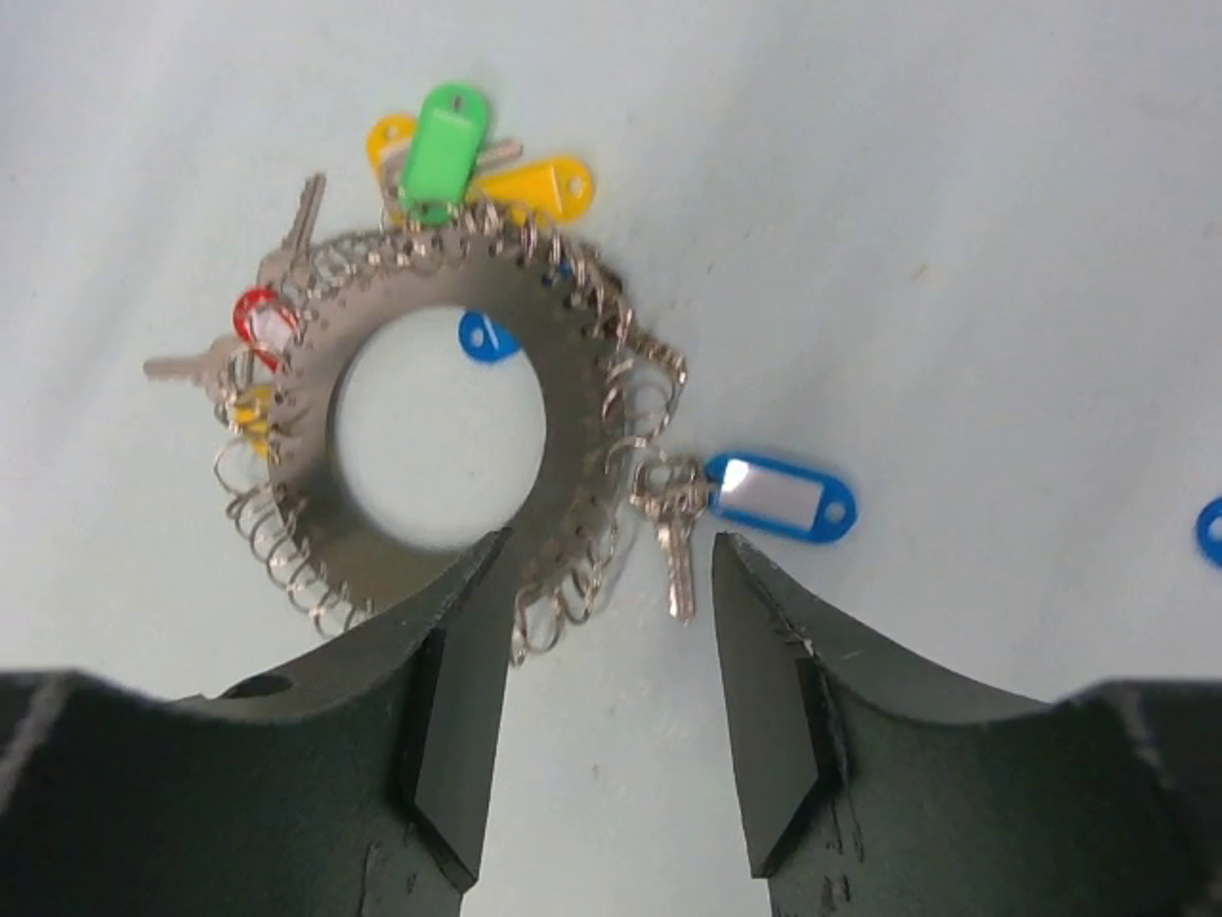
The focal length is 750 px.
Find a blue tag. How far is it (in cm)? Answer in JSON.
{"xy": [770, 495], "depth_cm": 23.7}
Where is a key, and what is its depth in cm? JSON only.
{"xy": [277, 266], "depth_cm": 29.3}
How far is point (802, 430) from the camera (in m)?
0.240
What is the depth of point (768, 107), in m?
0.249
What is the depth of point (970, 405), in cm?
22.8
